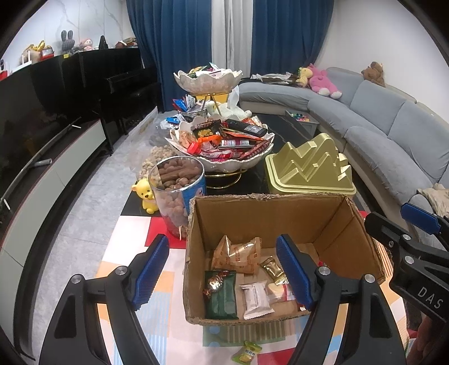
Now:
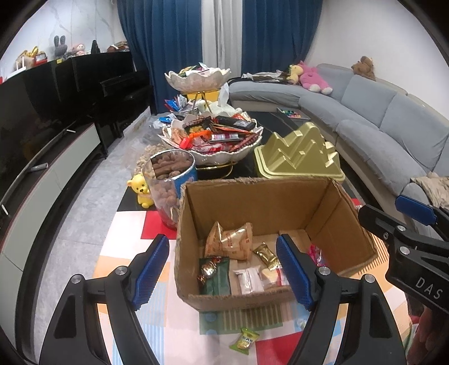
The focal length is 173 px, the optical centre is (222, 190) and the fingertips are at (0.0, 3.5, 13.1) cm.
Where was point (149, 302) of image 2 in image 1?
[150, 304]
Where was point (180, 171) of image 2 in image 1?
[187, 178]
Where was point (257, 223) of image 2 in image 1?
[265, 237]
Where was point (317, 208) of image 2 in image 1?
[327, 224]
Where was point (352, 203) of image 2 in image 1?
[362, 218]
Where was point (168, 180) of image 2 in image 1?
[175, 190]
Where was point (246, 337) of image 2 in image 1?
[249, 351]
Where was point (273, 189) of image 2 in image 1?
[286, 205]
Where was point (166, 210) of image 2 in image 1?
[173, 220]
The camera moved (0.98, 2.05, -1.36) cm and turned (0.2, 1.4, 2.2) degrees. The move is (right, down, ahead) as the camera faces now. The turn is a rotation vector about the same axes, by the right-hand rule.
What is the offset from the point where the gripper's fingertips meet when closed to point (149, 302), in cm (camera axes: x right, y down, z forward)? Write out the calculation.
Match in image 1: (150, 304)
Lens distortion: too large to triangulate
Depth by eye: about 23.4 cm
Right of the camera: about -12.6 cm
Down from the camera: about 19.3 cm
Offset = (right, down, depth) - fingertips = (-12.6, 19.3, 23.4) - (0.0, 3.5, 13.1) = (-12.6, 15.8, 10.3) cm
Between the fingers? no
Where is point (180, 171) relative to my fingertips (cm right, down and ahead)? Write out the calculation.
Match in image 1: (187, 178)
Lens distortion: small
Corrected for the turn = (187, 178) rotated by (-0.2, -1.4, -2.2) degrees = (182, 180)
Shift in y = 180 - 171 = 9 px, too small to triangulate
Depth by eye: about 32.9 cm
Right of the camera: about -8.3 cm
Down from the camera: about -3.8 cm
Offset = (right, down, depth) - fingertips = (-8.3, -3.8, 32.9) - (0.0, 3.5, 13.1) = (-8.3, -7.3, 19.8) cm
Between the fingers? no
